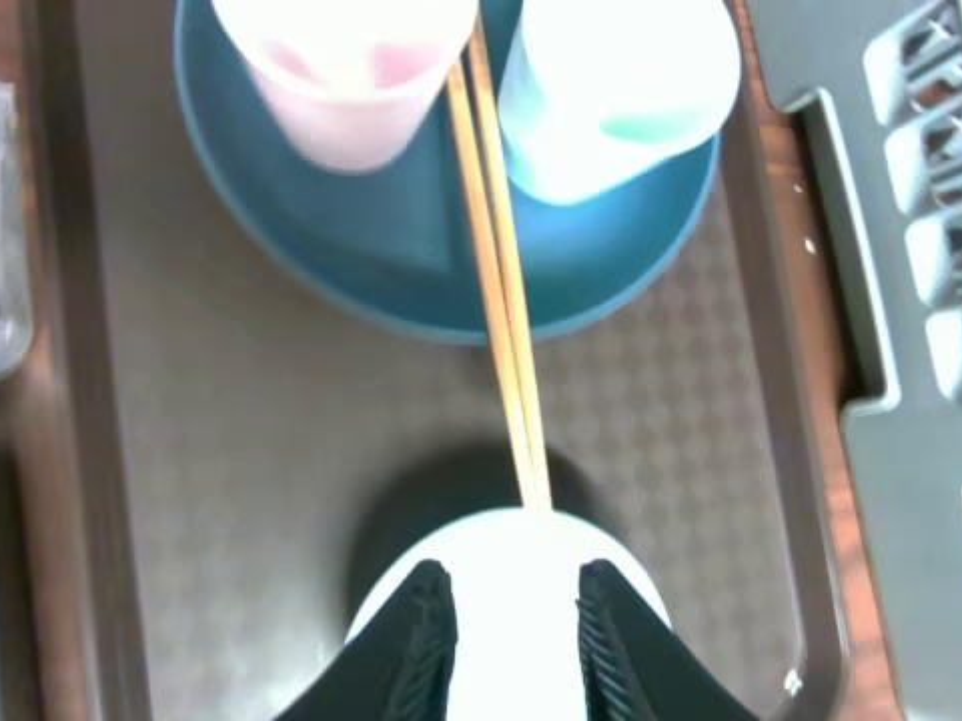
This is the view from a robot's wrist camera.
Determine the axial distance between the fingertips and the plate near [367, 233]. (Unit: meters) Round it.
0.19 meters
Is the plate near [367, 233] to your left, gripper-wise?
Yes
